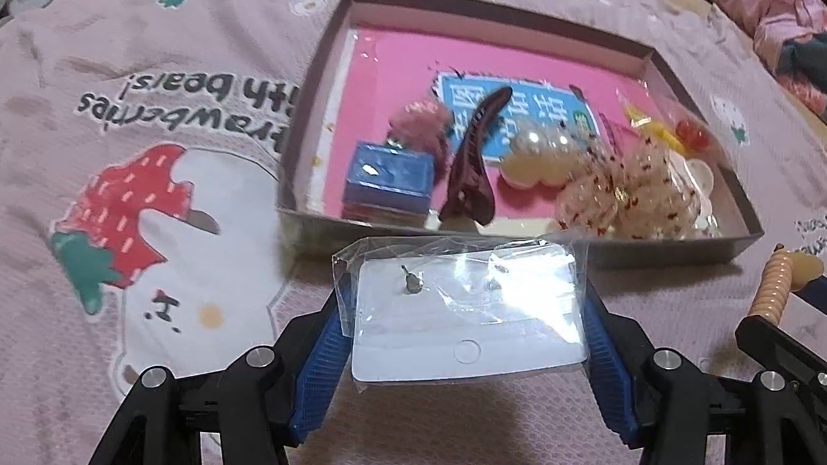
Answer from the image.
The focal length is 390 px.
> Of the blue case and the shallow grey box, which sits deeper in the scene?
When the blue case and the shallow grey box are compared by camera distance, the farther is the shallow grey box.
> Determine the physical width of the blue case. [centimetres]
The physical width of the blue case comes out to 4.2 cm.
